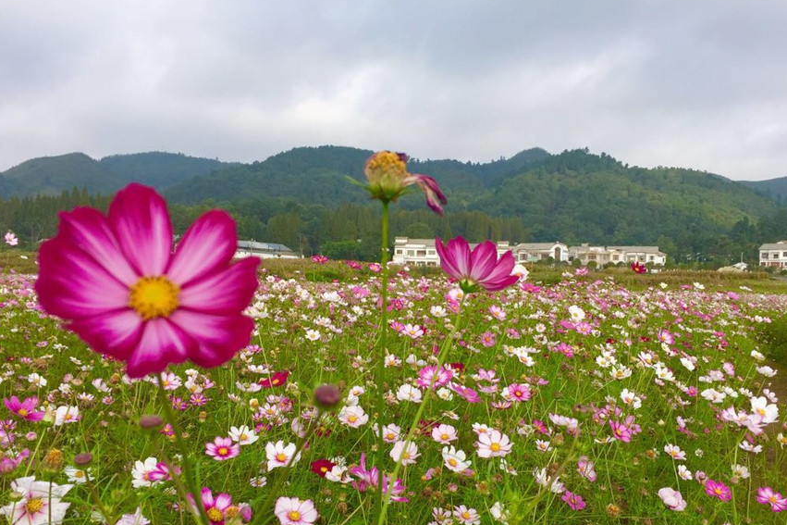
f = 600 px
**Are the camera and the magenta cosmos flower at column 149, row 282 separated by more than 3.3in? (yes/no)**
yes

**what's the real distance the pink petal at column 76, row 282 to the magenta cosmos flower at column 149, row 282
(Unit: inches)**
1.0in

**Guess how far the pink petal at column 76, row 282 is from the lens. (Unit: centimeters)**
20.2cm

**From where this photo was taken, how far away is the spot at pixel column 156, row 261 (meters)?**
0.203m

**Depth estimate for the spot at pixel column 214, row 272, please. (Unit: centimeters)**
20.3cm

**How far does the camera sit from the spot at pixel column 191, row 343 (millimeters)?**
202mm

